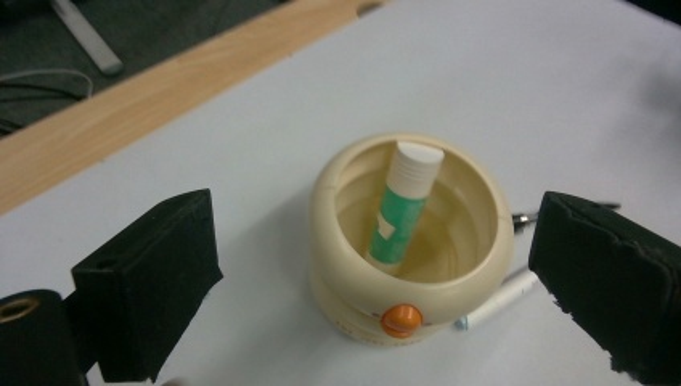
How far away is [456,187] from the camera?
0.20 metres

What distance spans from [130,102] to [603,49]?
52.2 centimetres

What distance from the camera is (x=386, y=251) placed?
226mm

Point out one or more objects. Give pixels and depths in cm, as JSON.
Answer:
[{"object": "green-and-white glue stick", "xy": [399, 201], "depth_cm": 19.4}]

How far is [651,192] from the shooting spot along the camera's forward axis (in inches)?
11.83

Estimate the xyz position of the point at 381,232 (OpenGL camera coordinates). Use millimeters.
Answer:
(25, -24, -216)

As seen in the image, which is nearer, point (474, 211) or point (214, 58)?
point (474, 211)

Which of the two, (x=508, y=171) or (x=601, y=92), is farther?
(x=601, y=92)

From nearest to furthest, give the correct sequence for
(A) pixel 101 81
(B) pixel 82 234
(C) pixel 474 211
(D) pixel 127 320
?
(D) pixel 127 320 < (C) pixel 474 211 < (B) pixel 82 234 < (A) pixel 101 81

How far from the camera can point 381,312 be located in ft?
0.49

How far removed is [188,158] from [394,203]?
182mm

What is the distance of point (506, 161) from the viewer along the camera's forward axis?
30.7cm

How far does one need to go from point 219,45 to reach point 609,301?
1.364 ft

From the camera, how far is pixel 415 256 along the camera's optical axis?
25.4cm

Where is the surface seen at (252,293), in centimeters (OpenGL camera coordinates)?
(-5.9, -6.7, -23.5)

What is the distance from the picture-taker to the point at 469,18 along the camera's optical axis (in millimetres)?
413

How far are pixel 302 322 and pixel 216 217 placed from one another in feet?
0.33

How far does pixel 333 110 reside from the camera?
1.063ft
